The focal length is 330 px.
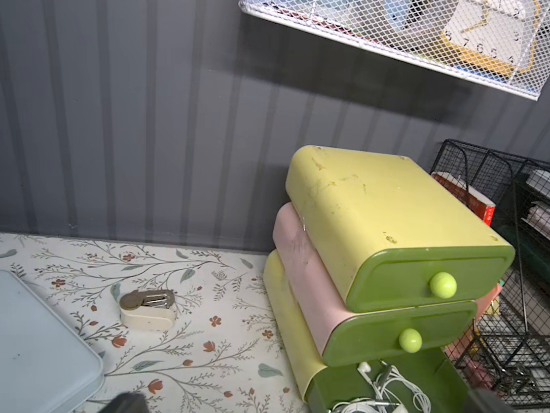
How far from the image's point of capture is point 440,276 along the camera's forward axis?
0.989ft

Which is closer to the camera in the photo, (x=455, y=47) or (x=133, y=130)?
(x=455, y=47)

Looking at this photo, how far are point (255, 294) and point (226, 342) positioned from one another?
0.310 feet

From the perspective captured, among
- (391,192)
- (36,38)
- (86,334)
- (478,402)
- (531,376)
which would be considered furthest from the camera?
(531,376)

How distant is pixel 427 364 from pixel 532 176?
39.6 centimetres

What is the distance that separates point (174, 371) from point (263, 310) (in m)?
0.147

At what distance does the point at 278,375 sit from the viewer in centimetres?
41.1

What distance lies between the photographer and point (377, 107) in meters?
0.533

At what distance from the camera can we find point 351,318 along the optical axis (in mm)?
309

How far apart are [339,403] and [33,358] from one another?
328 mm

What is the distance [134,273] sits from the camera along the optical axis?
1.656 feet

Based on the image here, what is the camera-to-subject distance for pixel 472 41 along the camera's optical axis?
383 mm

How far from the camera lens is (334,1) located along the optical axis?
0.348m

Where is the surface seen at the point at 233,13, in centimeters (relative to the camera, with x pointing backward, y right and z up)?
(-44.8, -5.2, 23.5)

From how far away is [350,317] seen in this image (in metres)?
0.309

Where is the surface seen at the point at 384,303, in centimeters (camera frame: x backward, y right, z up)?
(-31.0, 10.6, -8.8)

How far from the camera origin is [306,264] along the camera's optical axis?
37.6 cm

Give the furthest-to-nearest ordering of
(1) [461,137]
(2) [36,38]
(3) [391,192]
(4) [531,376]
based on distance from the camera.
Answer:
(1) [461,137]
(4) [531,376]
(2) [36,38]
(3) [391,192]

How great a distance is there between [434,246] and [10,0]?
53.5cm

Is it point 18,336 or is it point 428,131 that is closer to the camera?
point 18,336

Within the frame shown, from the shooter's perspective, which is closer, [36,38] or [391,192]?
[391,192]

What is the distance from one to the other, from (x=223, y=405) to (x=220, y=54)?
1.362ft

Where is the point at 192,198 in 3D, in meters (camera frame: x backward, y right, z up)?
(-0.572, -0.136, 0.011)
